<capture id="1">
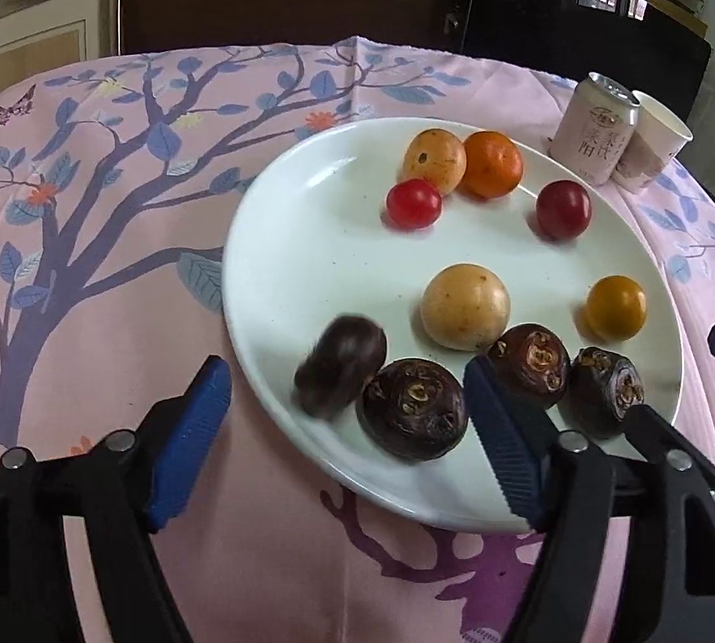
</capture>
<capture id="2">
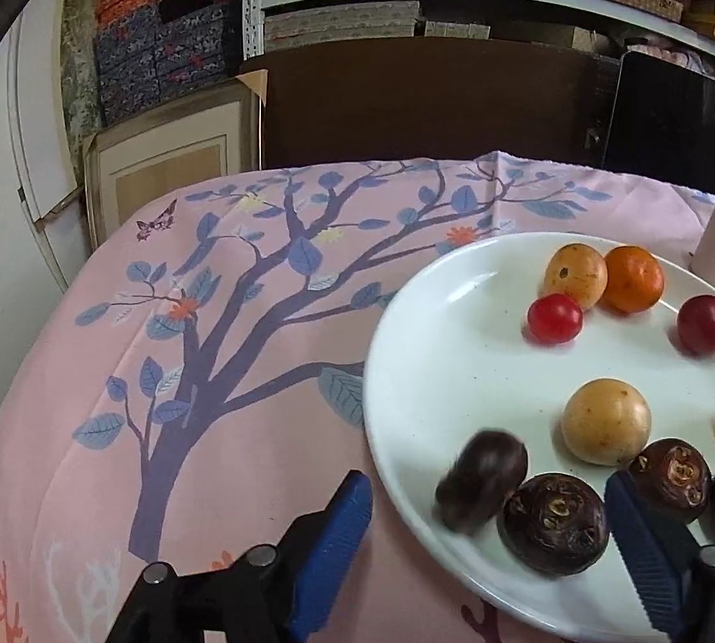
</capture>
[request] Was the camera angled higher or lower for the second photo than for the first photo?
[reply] Higher
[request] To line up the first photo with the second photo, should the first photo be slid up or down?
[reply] Down
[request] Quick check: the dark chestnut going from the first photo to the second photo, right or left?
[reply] Right
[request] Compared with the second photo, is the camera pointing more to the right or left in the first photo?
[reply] Right
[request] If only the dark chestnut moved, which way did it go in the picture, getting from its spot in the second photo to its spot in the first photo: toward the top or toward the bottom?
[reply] Toward the top
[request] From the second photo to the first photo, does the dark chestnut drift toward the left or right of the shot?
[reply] Left
